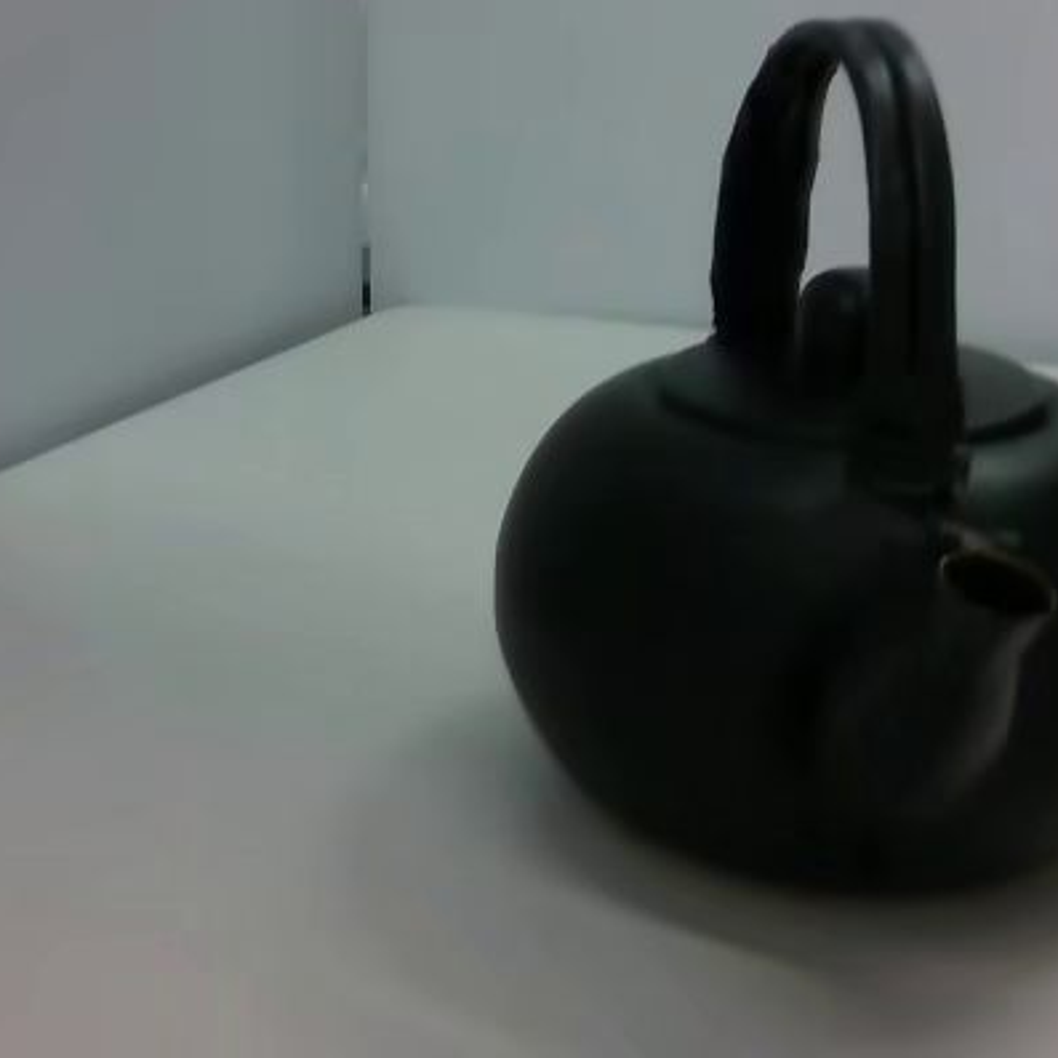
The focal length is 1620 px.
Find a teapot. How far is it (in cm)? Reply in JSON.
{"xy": [838, 571], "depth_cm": 26.5}
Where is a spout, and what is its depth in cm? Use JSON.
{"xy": [920, 710], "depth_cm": 25.1}
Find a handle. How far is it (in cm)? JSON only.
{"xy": [907, 406], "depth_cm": 26.6}
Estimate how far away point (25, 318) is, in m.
0.576
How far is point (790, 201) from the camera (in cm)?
34.8
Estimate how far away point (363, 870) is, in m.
0.320
